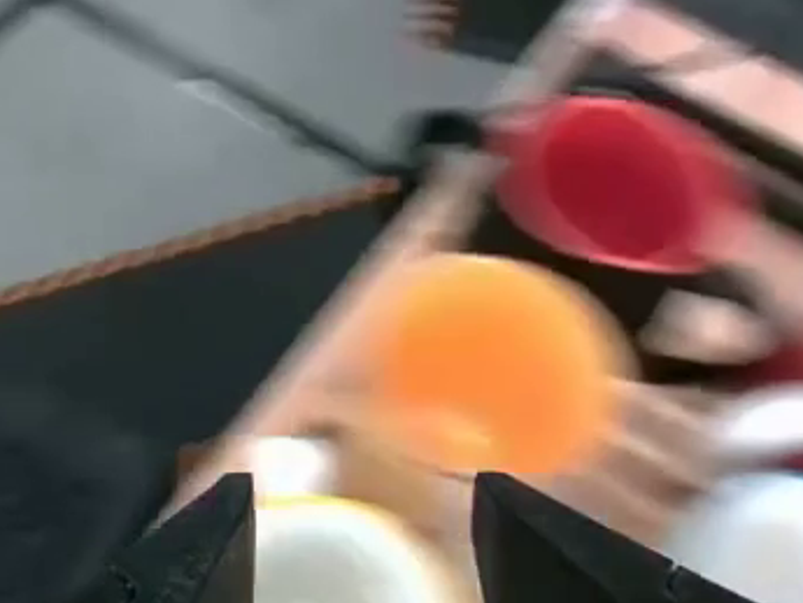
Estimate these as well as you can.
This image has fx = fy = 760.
how far do the fingers have to go forward to get to the mug at <620, 187>
=> 218 mm
What two moves in the plane normal to the approach direction would put the TCP in line with the mug at <620, 187>?
=> 120 mm to the right / 23 mm up
